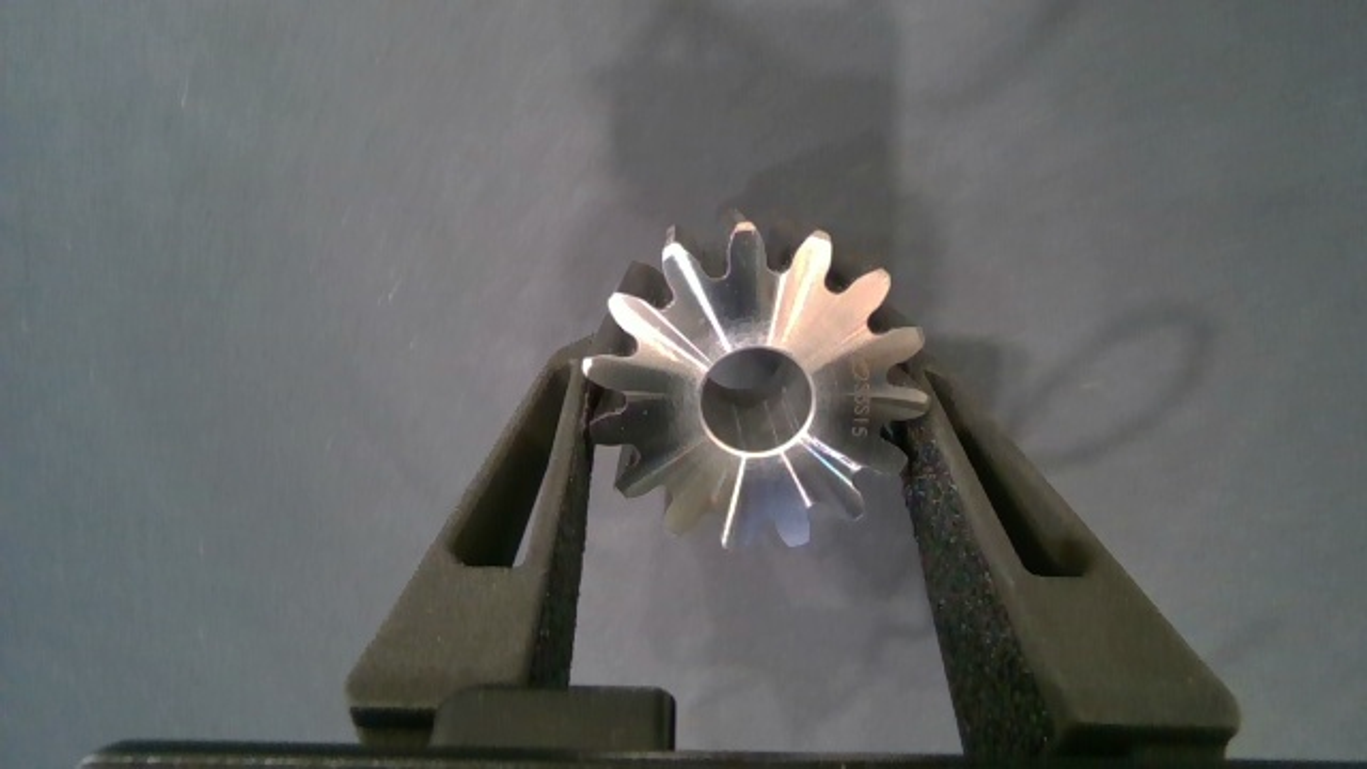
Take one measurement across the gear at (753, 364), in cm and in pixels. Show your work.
Physical span ≈ 4.5 cm
Opposite edges: (739, 223), (769, 521)
Span in the image = √((769 - 739)² + (521 - 223)²) = 300 px
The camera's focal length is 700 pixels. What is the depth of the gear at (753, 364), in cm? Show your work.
Depth = focal length · physical span / span in the image = 700 · 4.5 / 300 = 10.5 cm
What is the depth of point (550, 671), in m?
0.074
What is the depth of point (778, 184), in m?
0.154
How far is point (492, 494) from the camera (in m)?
0.086
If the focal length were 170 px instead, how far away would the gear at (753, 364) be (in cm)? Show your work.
Depth = focal length · physical span / span in the image = 170 · 4.5 / 300 = 2.5 cm
